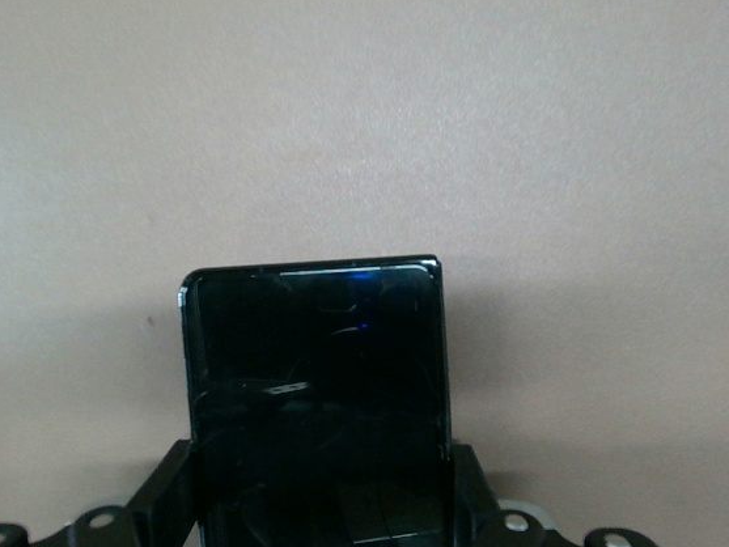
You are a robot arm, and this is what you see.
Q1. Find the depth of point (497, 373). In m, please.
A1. About 0.154 m

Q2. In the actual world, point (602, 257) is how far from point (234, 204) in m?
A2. About 0.112 m

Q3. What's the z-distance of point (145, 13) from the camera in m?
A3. About 0.151 m

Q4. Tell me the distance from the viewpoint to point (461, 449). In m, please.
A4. About 0.145 m

